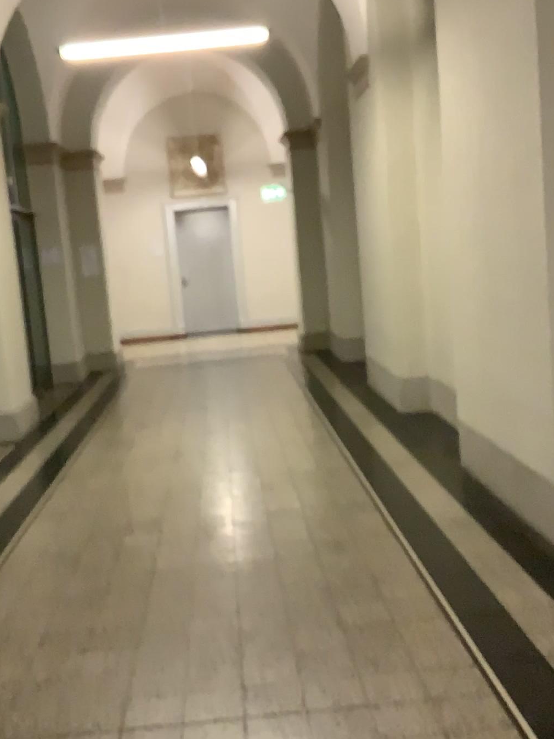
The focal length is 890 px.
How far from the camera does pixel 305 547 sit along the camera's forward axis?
4411mm

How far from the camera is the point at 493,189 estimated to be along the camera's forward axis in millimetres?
4510

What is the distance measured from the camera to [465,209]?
502 cm

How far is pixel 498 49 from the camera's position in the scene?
13.8 feet

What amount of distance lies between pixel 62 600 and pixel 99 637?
1.57ft

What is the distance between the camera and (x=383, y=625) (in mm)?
3460

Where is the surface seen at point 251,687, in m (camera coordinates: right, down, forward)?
(-0.09, 1.08, 3.05)

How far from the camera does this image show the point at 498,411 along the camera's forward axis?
15.8ft

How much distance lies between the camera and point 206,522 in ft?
16.1

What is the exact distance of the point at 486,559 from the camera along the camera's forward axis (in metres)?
4.06

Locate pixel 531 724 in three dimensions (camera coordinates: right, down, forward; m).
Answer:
(0.75, 1.05, 2.70)

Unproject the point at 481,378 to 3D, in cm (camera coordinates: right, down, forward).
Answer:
(114, 5, 501)

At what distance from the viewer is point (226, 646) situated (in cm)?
337
